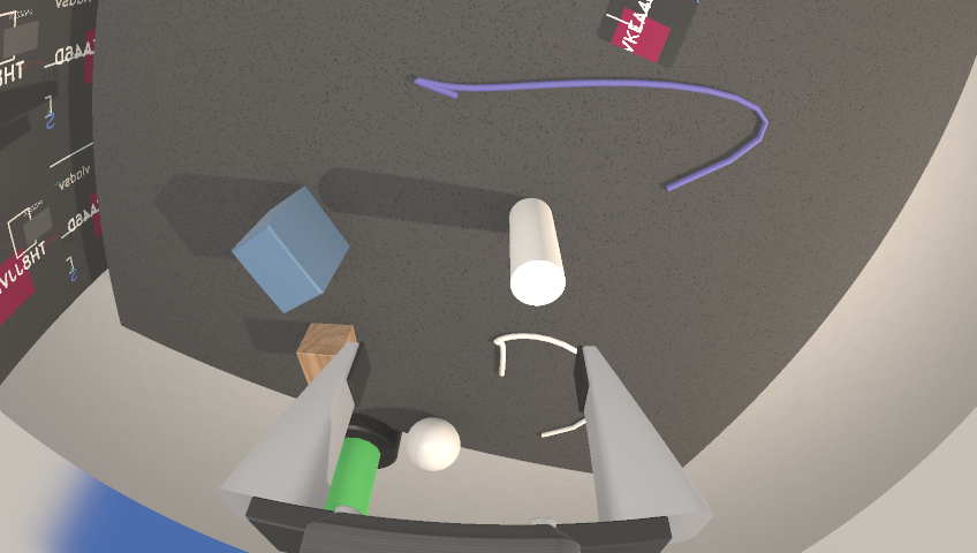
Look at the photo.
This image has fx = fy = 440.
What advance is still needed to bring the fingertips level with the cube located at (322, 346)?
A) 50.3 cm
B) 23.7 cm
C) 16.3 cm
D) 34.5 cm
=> C
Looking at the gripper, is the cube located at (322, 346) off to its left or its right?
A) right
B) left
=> B
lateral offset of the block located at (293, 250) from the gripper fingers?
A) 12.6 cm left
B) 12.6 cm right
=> A
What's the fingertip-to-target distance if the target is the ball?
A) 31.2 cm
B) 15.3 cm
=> A
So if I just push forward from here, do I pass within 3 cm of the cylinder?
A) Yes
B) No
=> B
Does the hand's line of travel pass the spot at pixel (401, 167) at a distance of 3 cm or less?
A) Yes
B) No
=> B
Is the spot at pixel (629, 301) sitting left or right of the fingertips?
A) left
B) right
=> B
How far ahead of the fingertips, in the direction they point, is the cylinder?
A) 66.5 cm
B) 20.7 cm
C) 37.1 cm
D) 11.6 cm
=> D
